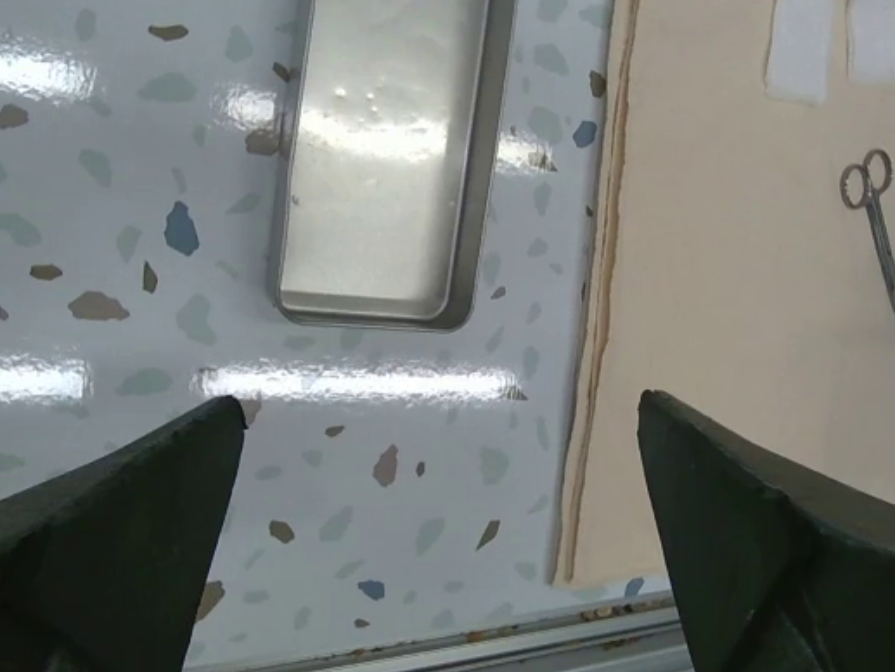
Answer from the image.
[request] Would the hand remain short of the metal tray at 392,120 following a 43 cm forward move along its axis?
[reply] no
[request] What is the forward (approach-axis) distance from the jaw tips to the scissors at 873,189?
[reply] 26.4 cm
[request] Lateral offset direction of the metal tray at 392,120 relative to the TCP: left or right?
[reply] left
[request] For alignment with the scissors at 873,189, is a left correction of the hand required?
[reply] no
